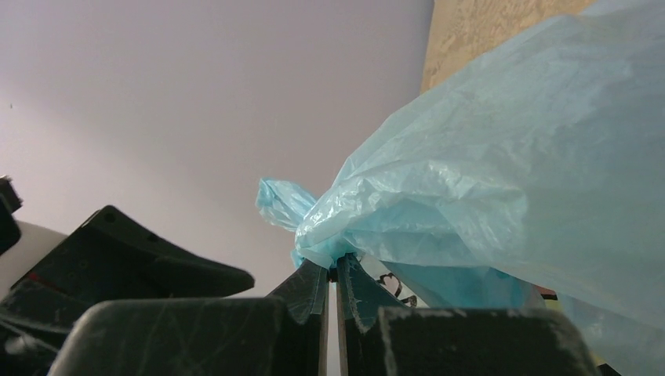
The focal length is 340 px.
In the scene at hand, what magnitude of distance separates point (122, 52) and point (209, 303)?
680 mm

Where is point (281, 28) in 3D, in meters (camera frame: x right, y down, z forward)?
(-0.097, -0.279, 0.574)

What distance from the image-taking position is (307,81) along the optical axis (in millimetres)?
602

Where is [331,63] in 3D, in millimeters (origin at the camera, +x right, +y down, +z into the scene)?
(-14, -227, 597)

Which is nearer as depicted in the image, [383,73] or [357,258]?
[357,258]

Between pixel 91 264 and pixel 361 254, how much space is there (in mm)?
211

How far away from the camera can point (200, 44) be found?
0.570 meters

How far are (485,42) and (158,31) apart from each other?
1.674 feet

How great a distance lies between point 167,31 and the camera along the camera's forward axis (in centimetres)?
56.0

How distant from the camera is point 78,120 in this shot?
0.586 metres

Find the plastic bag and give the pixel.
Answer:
[487,171]

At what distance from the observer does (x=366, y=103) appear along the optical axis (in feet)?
2.034

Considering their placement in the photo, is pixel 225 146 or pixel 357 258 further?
pixel 225 146

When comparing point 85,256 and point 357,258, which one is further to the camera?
point 85,256

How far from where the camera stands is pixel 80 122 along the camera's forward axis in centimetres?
58.7

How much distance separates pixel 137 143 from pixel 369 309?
65.6 cm

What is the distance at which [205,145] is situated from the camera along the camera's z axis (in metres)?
0.618

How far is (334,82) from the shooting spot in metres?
0.606
